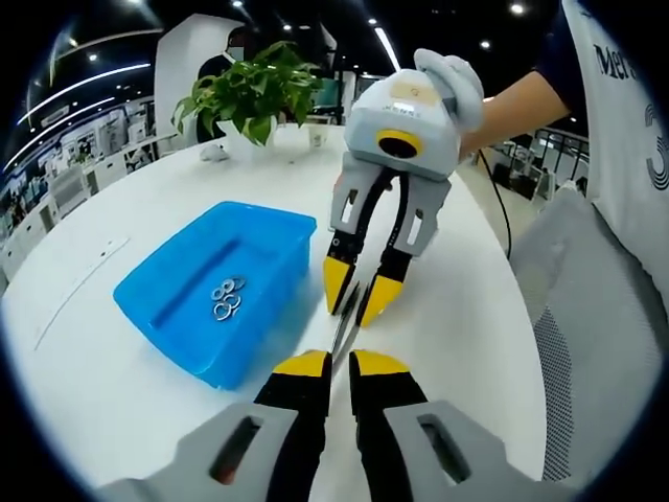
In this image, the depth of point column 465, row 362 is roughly 147 millimetres.
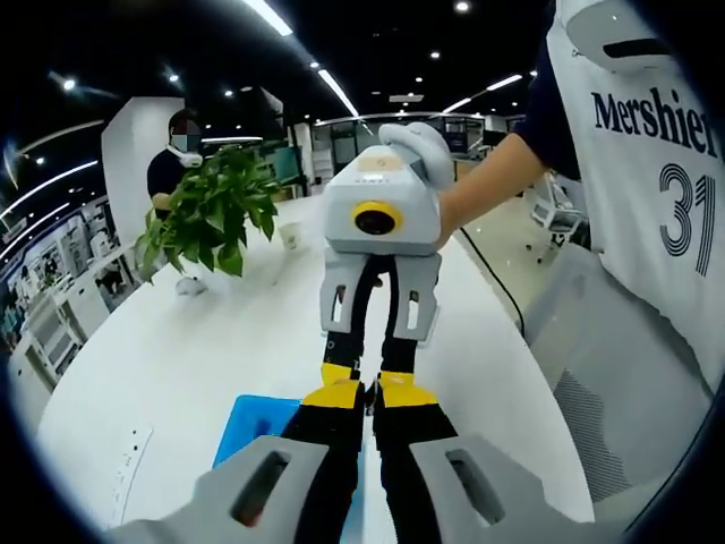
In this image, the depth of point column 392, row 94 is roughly 4328 millimetres.
